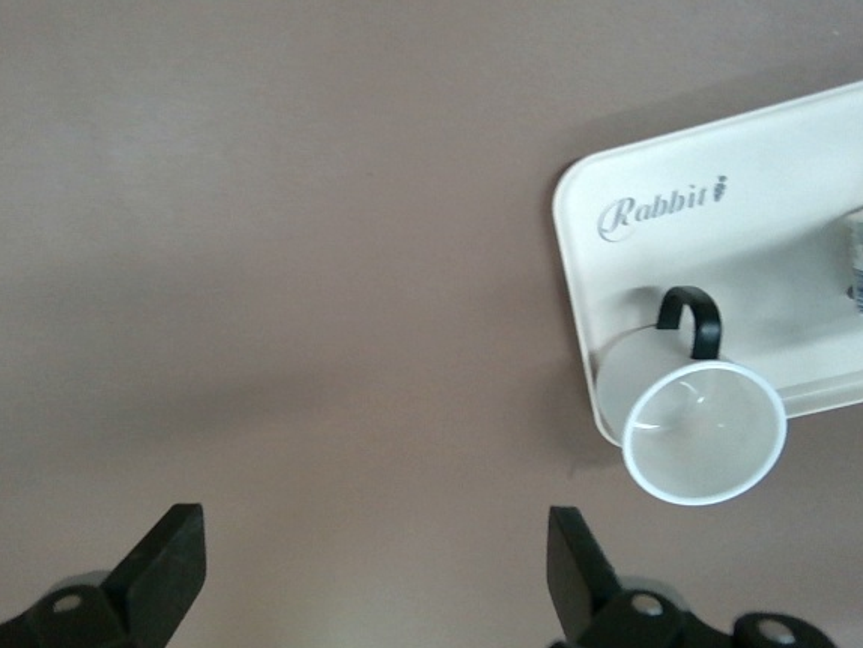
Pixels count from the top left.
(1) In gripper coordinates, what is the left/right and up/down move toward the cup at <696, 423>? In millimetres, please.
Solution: 218mm to the right; 38mm down.
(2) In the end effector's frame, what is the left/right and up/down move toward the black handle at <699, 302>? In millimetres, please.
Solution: 181mm to the right; 55mm up.
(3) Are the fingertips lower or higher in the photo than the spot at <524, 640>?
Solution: Higher.
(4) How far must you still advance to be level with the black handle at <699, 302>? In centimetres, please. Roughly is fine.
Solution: Approximately 19cm.
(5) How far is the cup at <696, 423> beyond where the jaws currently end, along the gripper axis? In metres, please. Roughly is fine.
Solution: Approximately 0.26m.
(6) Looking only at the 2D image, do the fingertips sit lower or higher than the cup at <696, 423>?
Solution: Lower.
